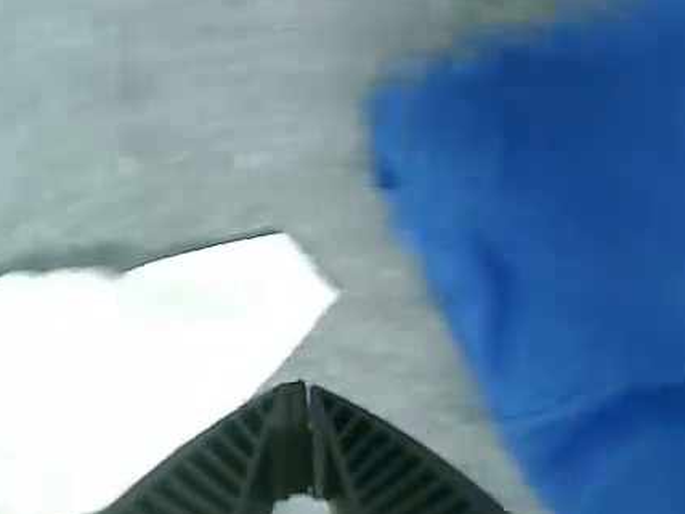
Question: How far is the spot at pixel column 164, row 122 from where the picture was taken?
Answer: 27.0 cm

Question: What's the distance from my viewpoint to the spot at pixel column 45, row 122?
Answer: 27.5 cm

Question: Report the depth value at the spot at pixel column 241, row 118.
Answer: 26.7 cm

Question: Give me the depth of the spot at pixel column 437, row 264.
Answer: 26.0 cm

